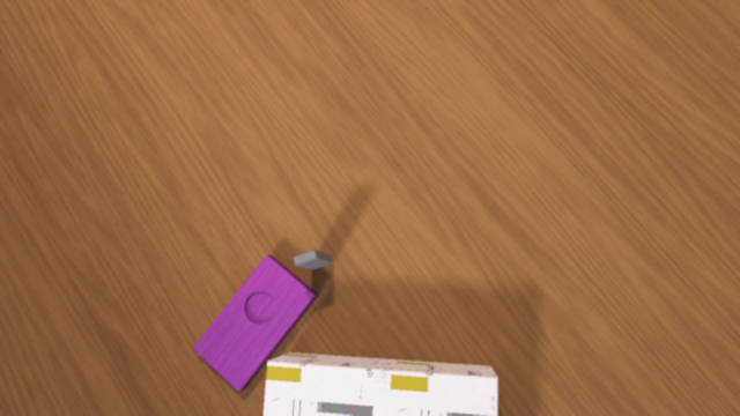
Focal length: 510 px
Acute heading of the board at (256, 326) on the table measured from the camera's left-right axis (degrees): 51
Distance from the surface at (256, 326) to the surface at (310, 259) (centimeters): 8
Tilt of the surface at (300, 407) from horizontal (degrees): 0
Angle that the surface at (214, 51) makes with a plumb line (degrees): 90
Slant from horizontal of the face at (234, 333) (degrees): 0
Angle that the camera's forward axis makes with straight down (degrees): 12
